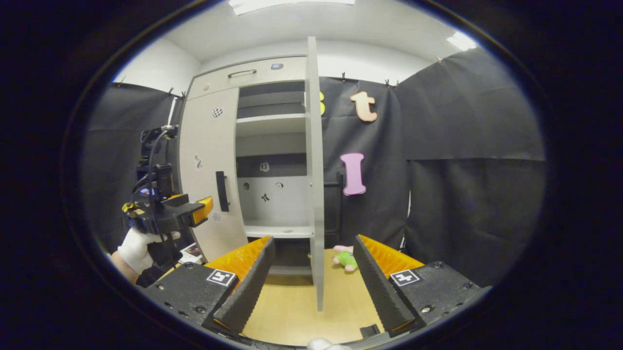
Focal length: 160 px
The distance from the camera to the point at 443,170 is 20.4 centimeters.
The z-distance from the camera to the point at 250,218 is 22.6 centimeters.
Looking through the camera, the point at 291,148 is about 22.0 centimeters away.
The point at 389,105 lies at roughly 28.5 centimeters from the camera.
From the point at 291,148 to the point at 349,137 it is 13.0 centimeters.
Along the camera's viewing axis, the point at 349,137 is 28.9 centimeters out.
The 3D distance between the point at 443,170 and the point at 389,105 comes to 19.8 centimeters.
